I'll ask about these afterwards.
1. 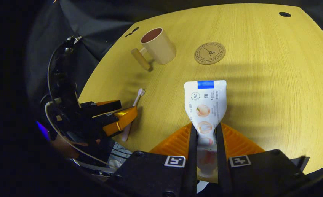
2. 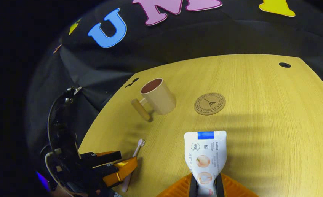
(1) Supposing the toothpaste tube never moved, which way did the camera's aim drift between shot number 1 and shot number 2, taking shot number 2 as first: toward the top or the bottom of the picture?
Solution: The bottom.
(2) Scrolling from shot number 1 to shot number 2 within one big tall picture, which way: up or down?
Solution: Up.
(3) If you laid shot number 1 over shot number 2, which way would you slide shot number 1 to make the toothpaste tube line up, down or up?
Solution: Down.
